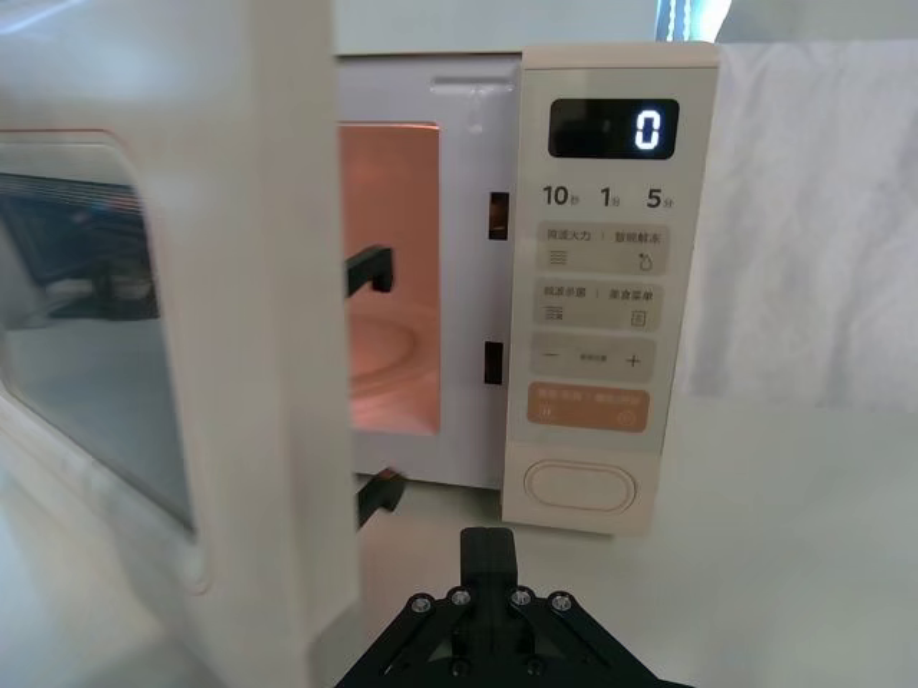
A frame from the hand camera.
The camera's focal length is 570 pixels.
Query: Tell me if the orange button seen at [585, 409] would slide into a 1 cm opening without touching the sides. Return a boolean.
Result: False
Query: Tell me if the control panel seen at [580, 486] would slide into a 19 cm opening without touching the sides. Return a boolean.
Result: True
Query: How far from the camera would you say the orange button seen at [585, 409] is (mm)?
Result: The camera is 279 mm from the orange button seen at [585, 409].
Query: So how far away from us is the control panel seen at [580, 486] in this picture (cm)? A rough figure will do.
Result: Estimated at 29 cm.
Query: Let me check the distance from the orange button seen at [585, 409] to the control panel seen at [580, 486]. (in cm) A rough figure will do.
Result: Looks like 5 cm.
